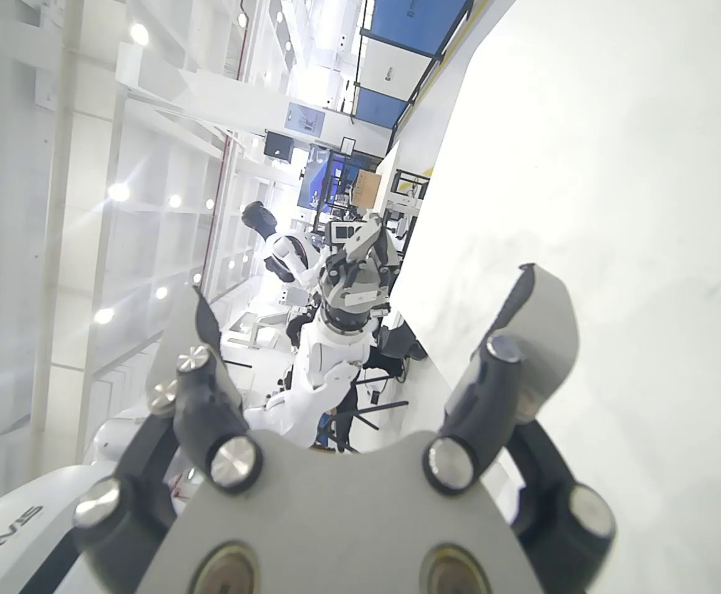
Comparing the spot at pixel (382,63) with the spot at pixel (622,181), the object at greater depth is the spot at pixel (382,63).
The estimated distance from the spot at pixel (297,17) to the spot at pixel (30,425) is 712 cm.
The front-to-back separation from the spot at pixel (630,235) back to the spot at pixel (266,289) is 543 cm.
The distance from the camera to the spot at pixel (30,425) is 352 cm.
